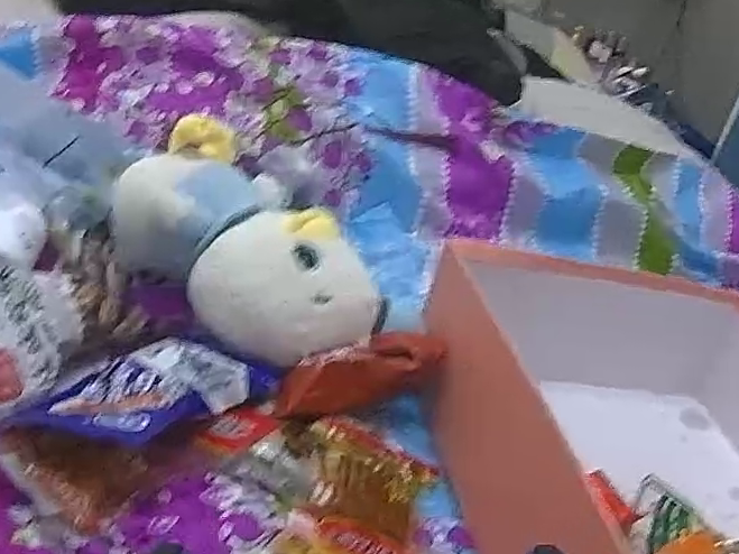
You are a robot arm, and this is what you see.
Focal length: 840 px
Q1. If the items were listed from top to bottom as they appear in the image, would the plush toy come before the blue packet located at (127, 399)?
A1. Yes.

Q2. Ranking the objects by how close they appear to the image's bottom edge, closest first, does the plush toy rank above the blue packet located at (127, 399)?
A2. No.

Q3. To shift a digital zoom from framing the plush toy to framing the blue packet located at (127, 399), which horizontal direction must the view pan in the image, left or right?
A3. Left.

